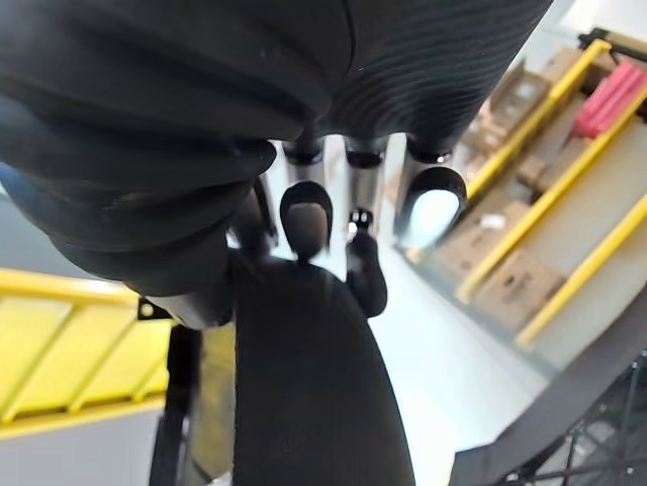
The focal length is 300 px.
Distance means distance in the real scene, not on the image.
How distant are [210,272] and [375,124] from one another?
6.1 centimetres

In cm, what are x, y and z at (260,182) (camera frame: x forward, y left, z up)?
(10.2, 1.9, 2.5)

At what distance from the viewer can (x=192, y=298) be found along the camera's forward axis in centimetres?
7.6

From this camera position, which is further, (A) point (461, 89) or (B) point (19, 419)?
(B) point (19, 419)

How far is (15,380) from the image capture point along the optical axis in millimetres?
576

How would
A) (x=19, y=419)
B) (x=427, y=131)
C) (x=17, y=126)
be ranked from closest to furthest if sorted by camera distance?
(x=17, y=126) < (x=427, y=131) < (x=19, y=419)

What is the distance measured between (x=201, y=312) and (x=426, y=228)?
0.088 metres

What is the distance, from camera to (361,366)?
0.082 meters

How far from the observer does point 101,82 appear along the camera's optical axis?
36 millimetres

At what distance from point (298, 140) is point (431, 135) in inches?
1.69

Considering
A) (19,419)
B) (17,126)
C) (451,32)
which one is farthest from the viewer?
(19,419)

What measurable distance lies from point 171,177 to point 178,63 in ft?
0.053

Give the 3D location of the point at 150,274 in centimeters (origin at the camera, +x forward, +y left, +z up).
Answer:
(6.2, 3.4, -0.4)

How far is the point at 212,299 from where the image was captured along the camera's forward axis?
8.3 cm

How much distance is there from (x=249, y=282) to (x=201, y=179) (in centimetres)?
4.5

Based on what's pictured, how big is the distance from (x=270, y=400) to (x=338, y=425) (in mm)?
17

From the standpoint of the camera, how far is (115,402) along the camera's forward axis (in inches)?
30.61

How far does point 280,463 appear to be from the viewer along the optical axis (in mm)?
62

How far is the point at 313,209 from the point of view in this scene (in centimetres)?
11.0

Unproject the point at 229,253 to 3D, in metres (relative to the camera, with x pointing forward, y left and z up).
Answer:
(0.098, 0.028, 0.001)

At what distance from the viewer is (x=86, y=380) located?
69.0 centimetres

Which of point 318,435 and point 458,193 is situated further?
point 458,193
